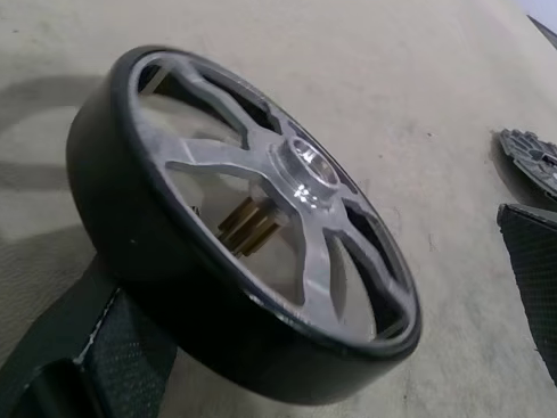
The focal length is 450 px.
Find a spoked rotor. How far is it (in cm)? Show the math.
Position in the image: (313, 253)
Opposite edges: (98, 93), (379, 374)
Size in pixels = sqrt((379 - 98)^2 + (374 - 93)^2) = 397 px
True size ≈ 6.7 cm
Depth = focal length * true size / size in pixels = 450 * 6.7 / 397 = 7.6 cm
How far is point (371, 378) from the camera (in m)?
0.080
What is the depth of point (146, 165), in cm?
6.3
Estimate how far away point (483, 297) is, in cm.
17.0
